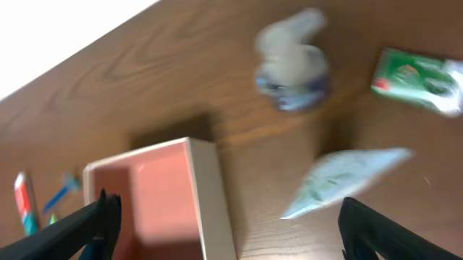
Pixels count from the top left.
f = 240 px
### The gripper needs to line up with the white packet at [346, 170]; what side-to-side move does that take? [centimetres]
7.3 cm to the right.

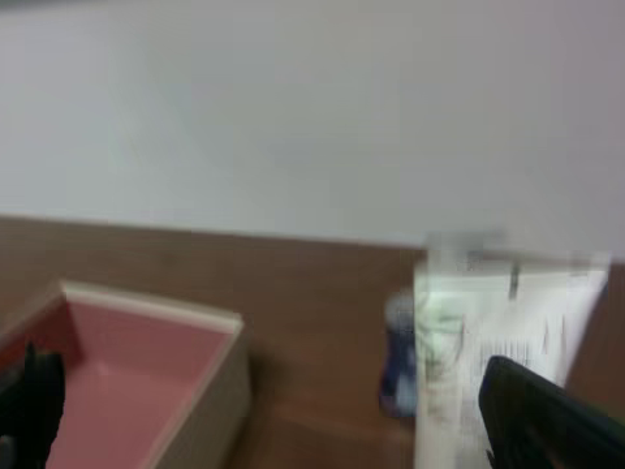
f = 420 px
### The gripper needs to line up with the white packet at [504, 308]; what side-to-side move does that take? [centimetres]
9.4 cm to the right.

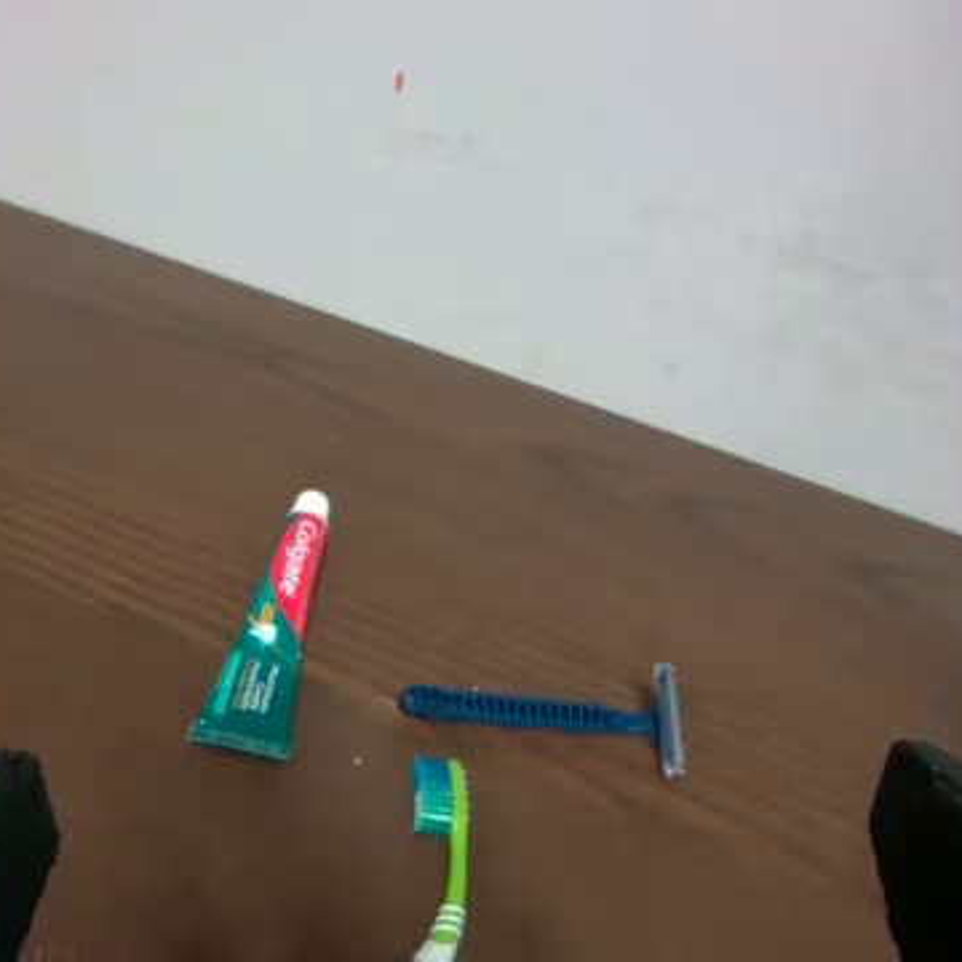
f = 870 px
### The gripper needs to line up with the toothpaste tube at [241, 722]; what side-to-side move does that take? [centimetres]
6.8 cm to the left.

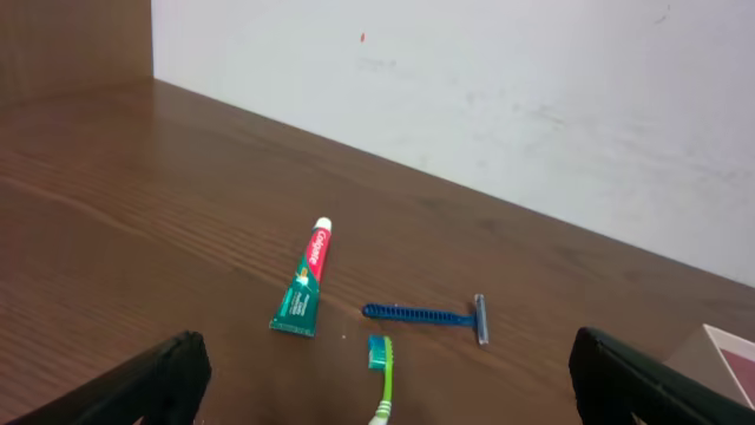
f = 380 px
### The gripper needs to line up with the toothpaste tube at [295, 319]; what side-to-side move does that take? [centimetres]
6.5 cm to the left.

